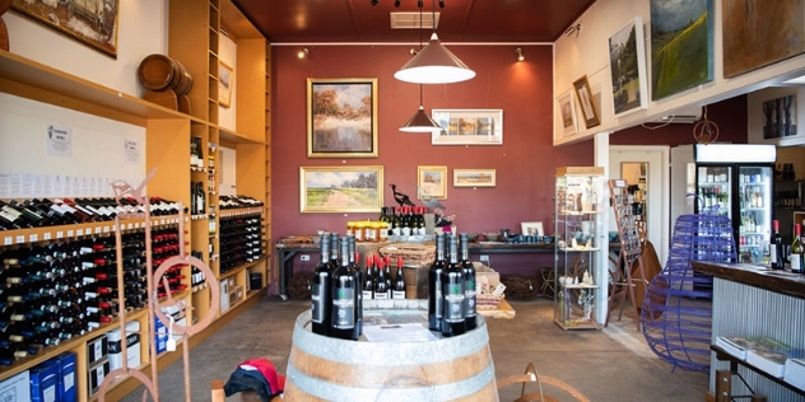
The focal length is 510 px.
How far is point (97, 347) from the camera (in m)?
3.645
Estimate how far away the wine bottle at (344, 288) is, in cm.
155.4
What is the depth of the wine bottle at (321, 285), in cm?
159.2
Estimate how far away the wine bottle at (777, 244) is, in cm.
331.8
